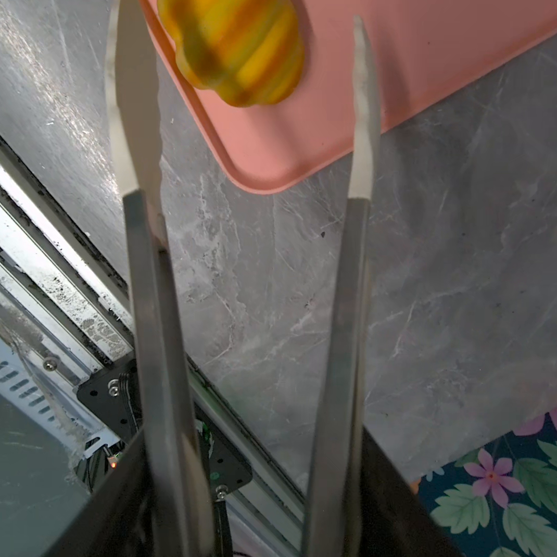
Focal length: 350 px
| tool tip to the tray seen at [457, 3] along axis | 8 inches |
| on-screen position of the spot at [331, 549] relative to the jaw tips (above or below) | below |
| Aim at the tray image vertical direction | up |
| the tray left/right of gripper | right |
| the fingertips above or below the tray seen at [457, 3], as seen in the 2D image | below |
